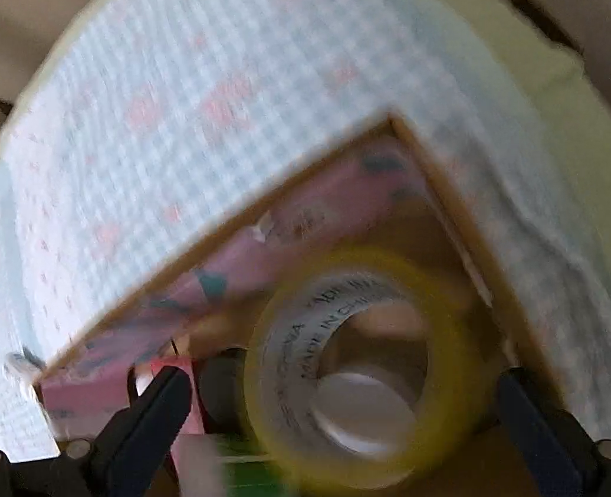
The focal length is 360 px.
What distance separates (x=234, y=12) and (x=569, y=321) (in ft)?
1.115

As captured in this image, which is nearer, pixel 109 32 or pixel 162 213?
pixel 162 213

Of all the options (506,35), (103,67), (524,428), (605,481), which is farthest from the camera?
(103,67)

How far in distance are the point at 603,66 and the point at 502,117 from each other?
0.923 feet

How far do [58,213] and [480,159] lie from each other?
1.417 feet

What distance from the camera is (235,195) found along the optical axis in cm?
24.8

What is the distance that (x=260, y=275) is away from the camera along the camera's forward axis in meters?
0.194

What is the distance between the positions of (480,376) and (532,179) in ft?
0.376

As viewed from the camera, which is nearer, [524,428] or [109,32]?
[524,428]

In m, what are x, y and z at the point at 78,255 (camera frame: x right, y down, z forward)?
(-0.247, 0.005, 0.333)

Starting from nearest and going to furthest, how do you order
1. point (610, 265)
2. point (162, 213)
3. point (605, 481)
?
point (605, 481)
point (610, 265)
point (162, 213)

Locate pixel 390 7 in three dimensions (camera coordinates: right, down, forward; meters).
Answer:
(0.055, -0.170, 0.206)

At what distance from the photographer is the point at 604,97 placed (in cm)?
29.8

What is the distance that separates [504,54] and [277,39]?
0.539 feet

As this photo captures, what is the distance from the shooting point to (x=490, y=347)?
17.0 cm

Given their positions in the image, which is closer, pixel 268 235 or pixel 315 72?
pixel 268 235

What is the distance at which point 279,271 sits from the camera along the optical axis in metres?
0.201

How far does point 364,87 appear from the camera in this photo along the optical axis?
0.213 m

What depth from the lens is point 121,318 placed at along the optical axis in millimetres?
173

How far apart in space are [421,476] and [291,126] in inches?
9.01

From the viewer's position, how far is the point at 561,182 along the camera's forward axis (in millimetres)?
163

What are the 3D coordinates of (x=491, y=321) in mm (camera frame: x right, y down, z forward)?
(99, 39, 171)

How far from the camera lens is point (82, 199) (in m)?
0.331
